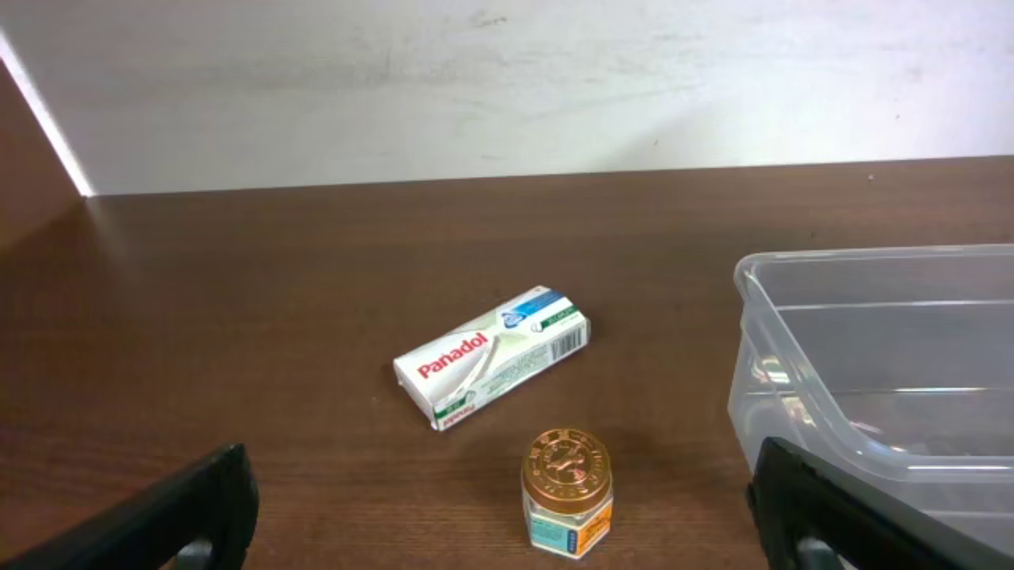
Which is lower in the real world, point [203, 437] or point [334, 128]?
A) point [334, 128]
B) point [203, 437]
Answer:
B
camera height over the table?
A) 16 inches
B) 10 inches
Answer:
B
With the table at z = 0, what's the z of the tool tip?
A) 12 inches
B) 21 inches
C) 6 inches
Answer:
C
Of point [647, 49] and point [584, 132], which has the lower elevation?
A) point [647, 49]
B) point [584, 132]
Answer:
B
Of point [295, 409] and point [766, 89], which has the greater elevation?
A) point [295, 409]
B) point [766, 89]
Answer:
B
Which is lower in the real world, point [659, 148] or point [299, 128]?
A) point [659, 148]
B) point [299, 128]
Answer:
A
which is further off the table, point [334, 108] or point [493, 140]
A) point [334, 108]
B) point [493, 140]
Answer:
A
